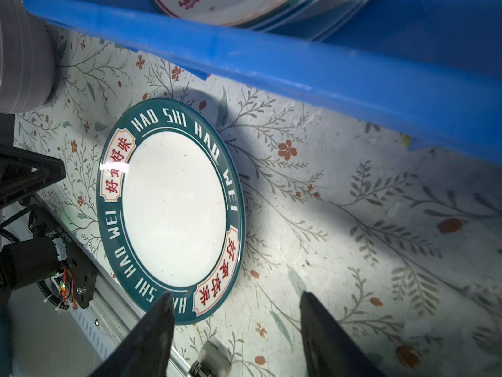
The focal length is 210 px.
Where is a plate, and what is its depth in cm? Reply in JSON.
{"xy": [170, 208], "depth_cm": 21.9}
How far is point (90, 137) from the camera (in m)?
0.296
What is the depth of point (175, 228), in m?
0.218
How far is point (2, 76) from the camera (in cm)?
26.6
